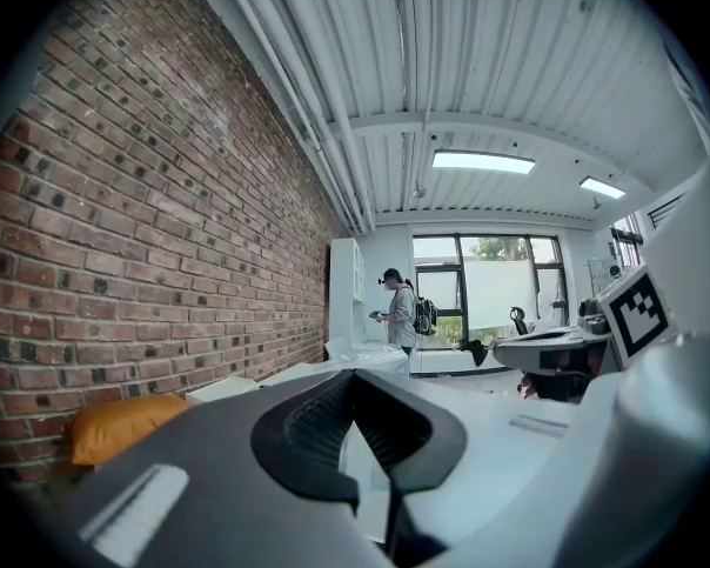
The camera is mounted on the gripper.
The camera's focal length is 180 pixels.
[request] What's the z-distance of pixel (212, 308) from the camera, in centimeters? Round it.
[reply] 59
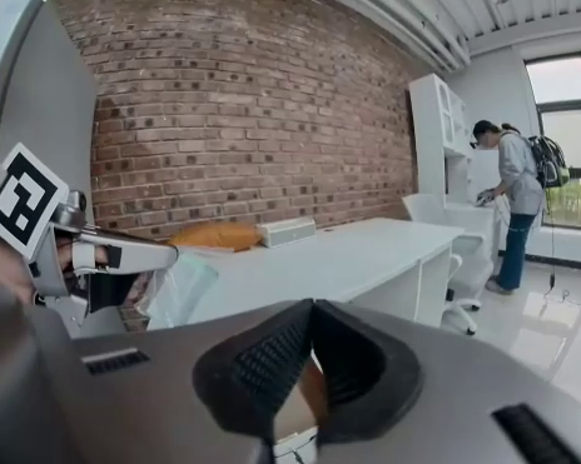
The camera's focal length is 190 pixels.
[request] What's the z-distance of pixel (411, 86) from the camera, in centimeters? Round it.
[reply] 114
